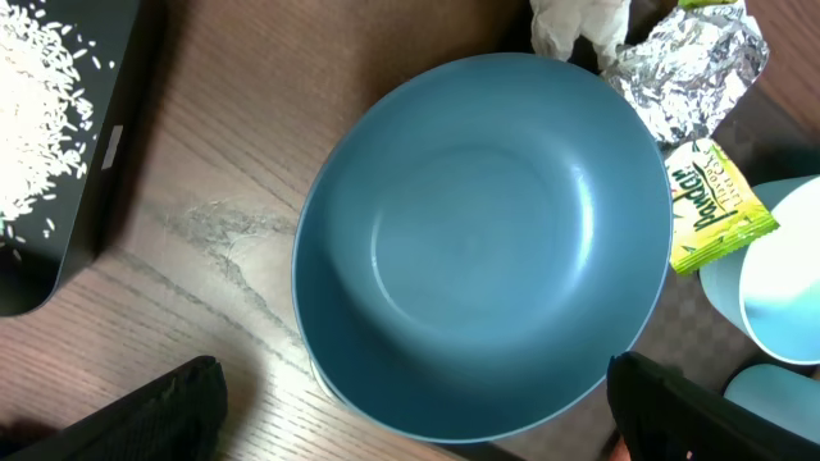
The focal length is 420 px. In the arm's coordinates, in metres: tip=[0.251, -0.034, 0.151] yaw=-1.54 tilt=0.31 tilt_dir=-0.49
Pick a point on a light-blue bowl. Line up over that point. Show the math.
Light-blue bowl: pixel (484, 231)
Spot straight below the gripper: (370, 242)
Gap right in the picture ≈ 0.069 m
Gap up in the picture ≈ 0.005 m
Picture right, in the arm's axes = (cos(yaw), sin(yaw)) = (cos(-1.54), sin(-1.54)) = (0.031, -1.000)
Picture up, in the arm's axes = (-sin(yaw), cos(yaw)) = (1.000, 0.031)
Move = gap right · picture right + gap up · picture up = 0.069 · (0.031, -1.000) + 0.005 · (1.000, 0.031) = (0.007, -0.069) m
New position = tip + move = (0.251, -0.034) + (0.007, -0.069) = (0.258, -0.103) m
Length of the move = √(0.007² + (-0.069)²) = 0.069 m
Lined up already (within 0.02 m)? 0.069 ≥ 0.02, so no
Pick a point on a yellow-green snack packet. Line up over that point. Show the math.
Yellow-green snack packet: pixel (721, 217)
Spot straight below the gripper: (370, 242)
Gap right in the picture ≈ 0.194 m
Gap up in the picture ≈ 0.018 m
Picture right, in the arm's axes = (cos(yaw), sin(yaw)) = (cos(-1.54), sin(-1.54)) = (0.031, -1.000)
Picture up, in the arm's axes = (-sin(yaw), cos(yaw)) = (1.000, 0.031)
Move = gap right · picture right + gap up · picture up = 0.194 · (0.031, -1.000) + 0.018 · (1.000, 0.031) = (0.024, -0.193) m
New position = tip + move = (0.251, -0.034) + (0.024, -0.193) = (0.275, -0.227) m
Length of the move = √(0.024² + (-0.193)²) = 0.194 m
Lined up already (within 0.02 m)? 0.194 ≥ 0.02, so no
